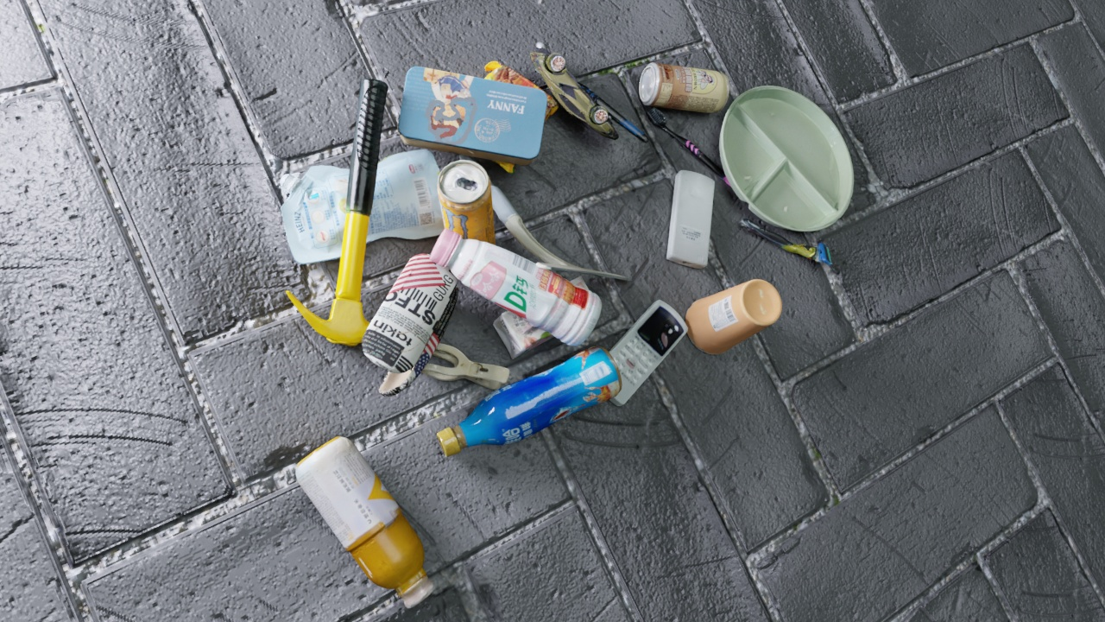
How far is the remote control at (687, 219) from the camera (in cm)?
108.4
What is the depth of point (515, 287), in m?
0.858
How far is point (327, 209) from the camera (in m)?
0.908
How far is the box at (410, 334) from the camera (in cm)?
86.8
